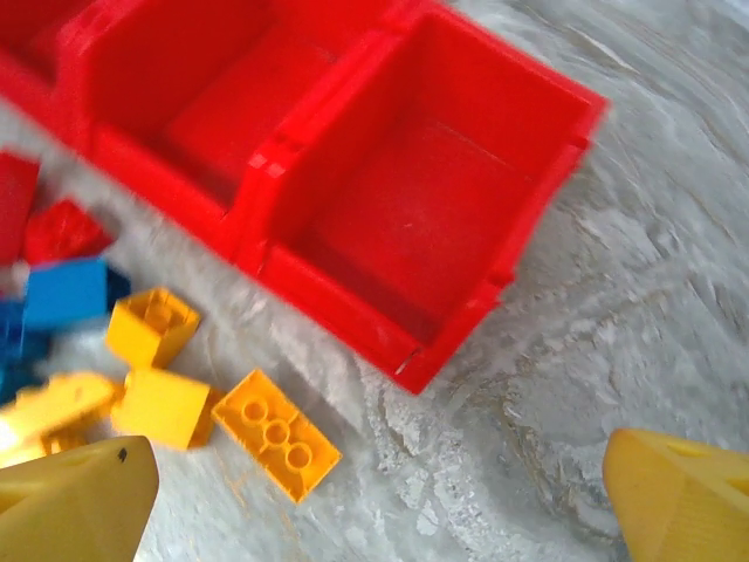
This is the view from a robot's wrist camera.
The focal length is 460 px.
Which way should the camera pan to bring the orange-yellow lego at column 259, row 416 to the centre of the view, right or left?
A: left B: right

A

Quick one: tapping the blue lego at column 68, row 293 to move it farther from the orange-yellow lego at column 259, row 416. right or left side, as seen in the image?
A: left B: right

B

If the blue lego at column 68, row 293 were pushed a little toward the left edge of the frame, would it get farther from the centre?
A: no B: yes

B

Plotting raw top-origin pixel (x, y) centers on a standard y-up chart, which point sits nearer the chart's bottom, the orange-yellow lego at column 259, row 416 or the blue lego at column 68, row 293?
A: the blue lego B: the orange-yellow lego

A

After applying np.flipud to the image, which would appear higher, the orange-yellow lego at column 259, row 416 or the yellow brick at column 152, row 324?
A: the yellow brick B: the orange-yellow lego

B

